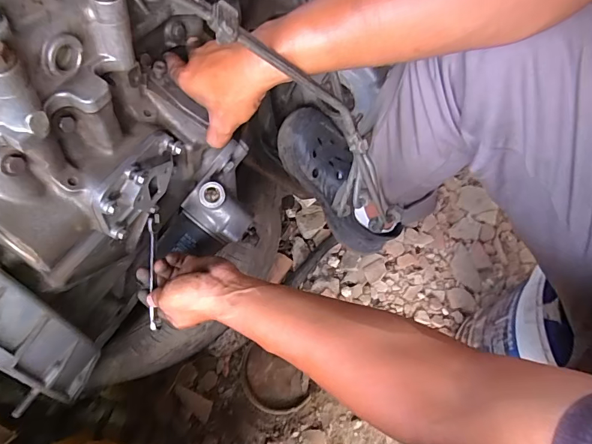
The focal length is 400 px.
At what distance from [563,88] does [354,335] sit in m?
0.241

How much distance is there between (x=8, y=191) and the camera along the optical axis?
1.047 ft

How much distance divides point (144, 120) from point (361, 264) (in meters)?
0.551

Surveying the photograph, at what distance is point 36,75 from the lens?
295 mm

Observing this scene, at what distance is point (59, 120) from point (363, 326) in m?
0.312

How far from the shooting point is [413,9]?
0.271m

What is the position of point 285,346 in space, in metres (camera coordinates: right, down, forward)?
(-0.010, 0.108, 0.344)

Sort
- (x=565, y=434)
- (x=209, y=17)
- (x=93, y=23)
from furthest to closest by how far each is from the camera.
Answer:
(x=93, y=23) > (x=209, y=17) > (x=565, y=434)

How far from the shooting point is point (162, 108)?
1.373ft

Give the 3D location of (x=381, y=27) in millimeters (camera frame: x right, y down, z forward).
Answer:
(59, -136, 284)

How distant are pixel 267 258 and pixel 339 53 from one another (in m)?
0.456

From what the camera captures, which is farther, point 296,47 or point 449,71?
point 449,71

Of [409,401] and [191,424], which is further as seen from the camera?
[191,424]

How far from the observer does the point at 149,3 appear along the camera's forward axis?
0.395 m

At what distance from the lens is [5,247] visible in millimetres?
394

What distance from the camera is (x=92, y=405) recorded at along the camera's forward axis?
0.672 meters

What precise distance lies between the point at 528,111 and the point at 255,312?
0.280 m

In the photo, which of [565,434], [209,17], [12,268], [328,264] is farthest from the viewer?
[328,264]

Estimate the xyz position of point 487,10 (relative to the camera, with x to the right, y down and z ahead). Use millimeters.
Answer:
(119, -132, 259)

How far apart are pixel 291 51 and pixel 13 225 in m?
0.276

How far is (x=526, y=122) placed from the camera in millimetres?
334

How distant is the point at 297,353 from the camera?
0.337 meters

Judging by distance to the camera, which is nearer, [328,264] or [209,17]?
[209,17]
